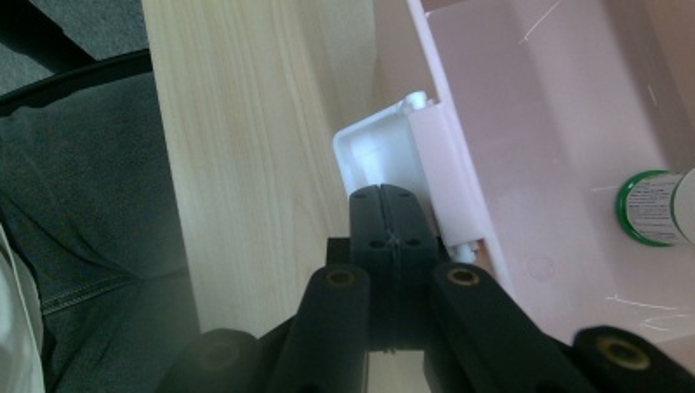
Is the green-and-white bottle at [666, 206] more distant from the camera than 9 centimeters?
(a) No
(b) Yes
b

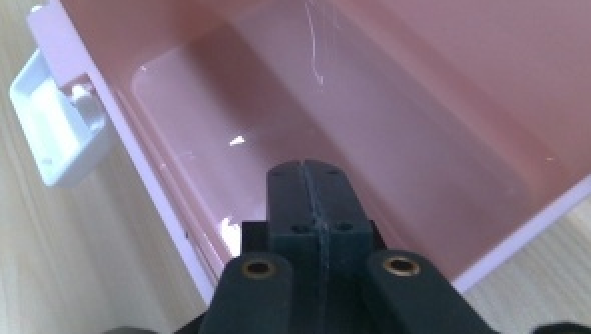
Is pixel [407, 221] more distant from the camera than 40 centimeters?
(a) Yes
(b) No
b

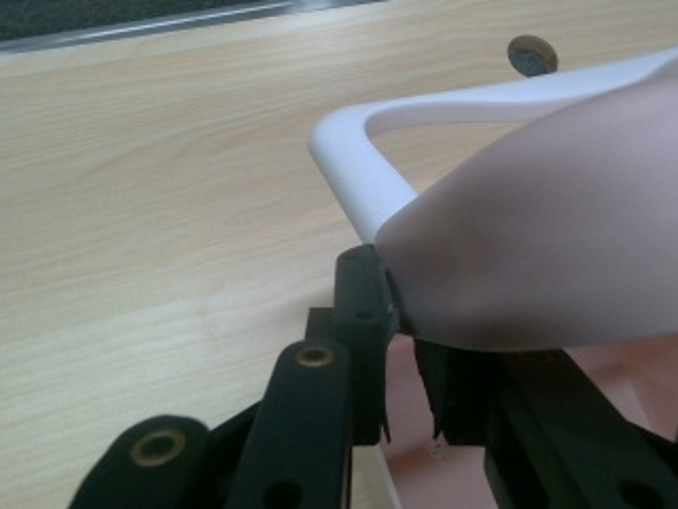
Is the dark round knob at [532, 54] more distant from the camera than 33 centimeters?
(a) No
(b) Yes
b

